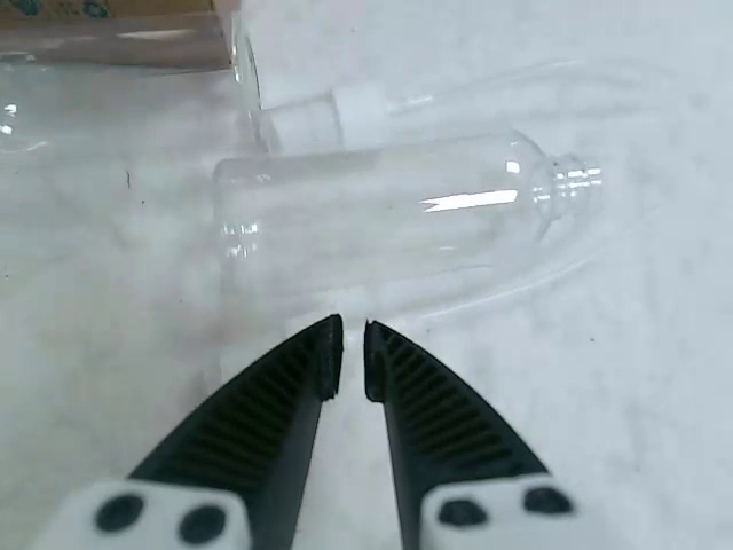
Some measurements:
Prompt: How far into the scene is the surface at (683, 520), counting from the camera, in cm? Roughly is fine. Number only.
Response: 15

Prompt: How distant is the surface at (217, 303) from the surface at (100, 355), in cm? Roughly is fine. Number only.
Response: 4

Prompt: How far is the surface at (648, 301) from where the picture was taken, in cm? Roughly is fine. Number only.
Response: 18

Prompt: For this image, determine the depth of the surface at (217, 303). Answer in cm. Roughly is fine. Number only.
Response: 17

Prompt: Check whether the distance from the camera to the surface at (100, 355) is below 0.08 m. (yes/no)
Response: no

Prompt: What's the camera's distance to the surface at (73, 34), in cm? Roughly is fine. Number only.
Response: 17

